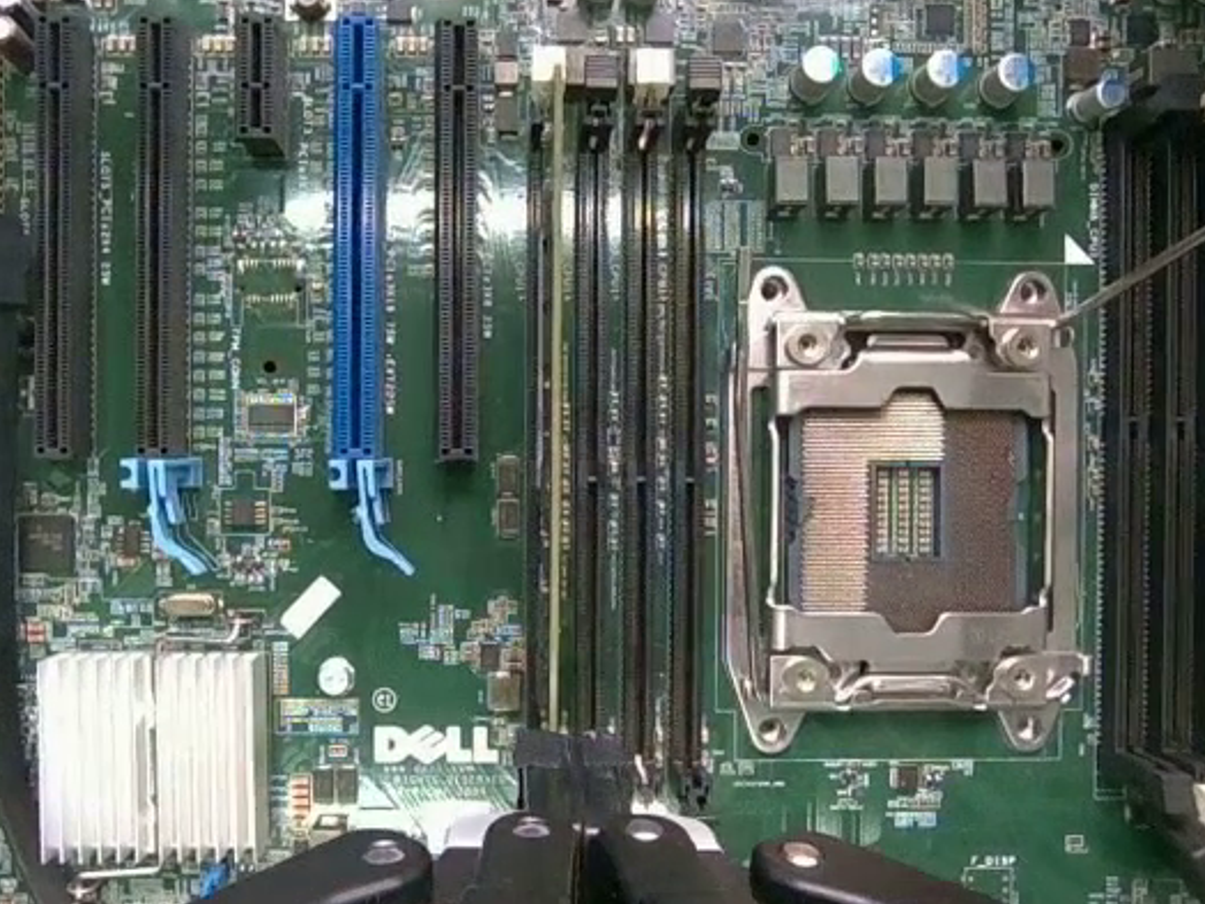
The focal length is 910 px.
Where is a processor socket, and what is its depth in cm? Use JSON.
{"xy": [904, 488], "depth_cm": 19.1}
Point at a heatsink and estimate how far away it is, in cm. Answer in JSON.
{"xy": [152, 741], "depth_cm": 18.3}
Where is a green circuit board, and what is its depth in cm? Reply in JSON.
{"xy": [923, 787], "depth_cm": 19.4}
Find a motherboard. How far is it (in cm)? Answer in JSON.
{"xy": [371, 353], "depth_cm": 18.5}
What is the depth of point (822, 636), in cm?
18.8
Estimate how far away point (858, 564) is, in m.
0.190
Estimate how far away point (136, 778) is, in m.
0.183
